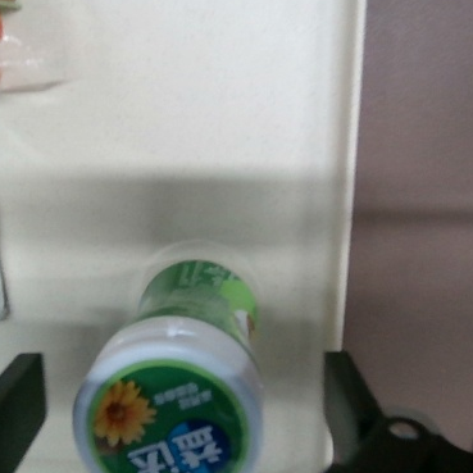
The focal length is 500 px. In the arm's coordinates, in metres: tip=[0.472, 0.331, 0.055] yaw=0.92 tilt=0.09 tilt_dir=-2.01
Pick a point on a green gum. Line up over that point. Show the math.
Green gum: pixel (177, 406)
Going straight down, the gripper lands at: (188, 358)
Gap right in the image ≈ -0.001 m
Gap up in the image ≈ -0.004 m
Image right, in the arm's axes = (cos(yaw), sin(yaw)) = (cos(0.92), sin(0.92)) = (0.606, 0.796)
Image up, in the arm's axes = (-sin(yaw), cos(yaw)) = (-0.796, 0.606)
Move = gap right × image right + gap up × image up = -0.001 × (0.606, 0.796) + (-0.004) × (-0.796, 0.606) = (0.003, -0.003) m
Goal = tip + move = (0.472, 0.331) + (0.003, -0.003) = (0.475, 0.328) m
Length of the move = √(0.003² + (-0.003)²) = 0.004 m
Lined up before the move (within 0.02 m)? 0.004 < 0.02, so yes
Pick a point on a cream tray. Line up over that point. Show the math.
Cream tray: pixel (190, 73)
Going straight down, the gripper lands at: (188, 358)
Gap right in the image ≈ -0.007 m
Gap up in the image ≈ 0.093 m
Image right, in the arm's axes = (cos(yaw), sin(yaw)) = (cos(0.92), sin(0.92)) = (0.606, 0.796)
Image up, in the arm's axes = (-sin(yaw), cos(yaw)) = (-0.796, 0.606)
Move = gap right × image right + gap up × image up = -0.007 × (0.606, 0.796) + 0.093 × (-0.796, 0.606) = (-0.078, 0.051) m
Goal = tip + move = (0.472, 0.331) + (-0.078, 0.051) = (0.394, 0.382) m
Length of the move = √((-0.078)² + 0.051²) = 0.093 m
Lined up before the move (within 0.02 m)? 0.093 ≥ 0.02, so no
